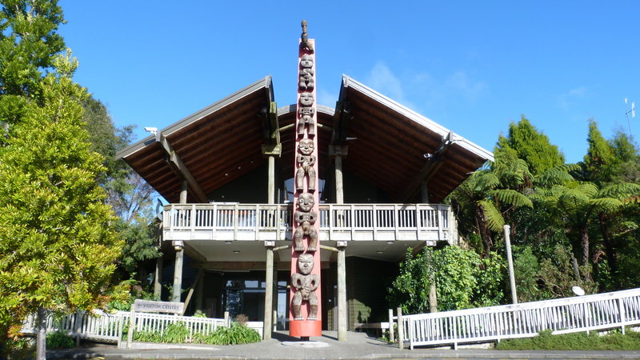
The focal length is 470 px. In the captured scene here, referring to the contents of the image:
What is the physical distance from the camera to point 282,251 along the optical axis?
738 inches

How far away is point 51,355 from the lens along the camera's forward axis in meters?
11.3

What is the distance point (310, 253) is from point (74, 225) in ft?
21.5

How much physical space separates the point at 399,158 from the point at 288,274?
24.2 ft

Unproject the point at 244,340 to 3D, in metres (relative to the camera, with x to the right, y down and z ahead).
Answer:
(-2.20, 4.66, 13.70)

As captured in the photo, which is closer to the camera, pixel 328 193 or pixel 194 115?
pixel 194 115

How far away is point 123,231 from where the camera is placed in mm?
20297

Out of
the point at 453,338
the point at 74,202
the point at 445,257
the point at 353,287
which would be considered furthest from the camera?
the point at 353,287

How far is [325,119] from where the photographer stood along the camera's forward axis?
18766 mm

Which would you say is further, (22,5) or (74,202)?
(22,5)

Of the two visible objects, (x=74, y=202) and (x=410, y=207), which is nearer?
(x=74, y=202)

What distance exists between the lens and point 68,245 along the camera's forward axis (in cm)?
896

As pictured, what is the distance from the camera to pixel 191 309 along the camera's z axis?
20.7 m

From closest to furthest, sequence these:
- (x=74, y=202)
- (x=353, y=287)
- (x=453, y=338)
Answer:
(x=74, y=202) < (x=453, y=338) < (x=353, y=287)

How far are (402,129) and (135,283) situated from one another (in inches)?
550

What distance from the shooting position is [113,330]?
12938 millimetres

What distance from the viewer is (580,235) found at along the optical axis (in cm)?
1977

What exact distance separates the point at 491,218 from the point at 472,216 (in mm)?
3331

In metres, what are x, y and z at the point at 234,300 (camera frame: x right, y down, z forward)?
(-3.92, 5.49, 21.47)

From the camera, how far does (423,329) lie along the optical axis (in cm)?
1274

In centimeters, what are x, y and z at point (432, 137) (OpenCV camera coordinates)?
(375, -143, 1571)

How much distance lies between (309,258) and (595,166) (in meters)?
22.7

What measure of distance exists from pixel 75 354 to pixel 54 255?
13.3 feet
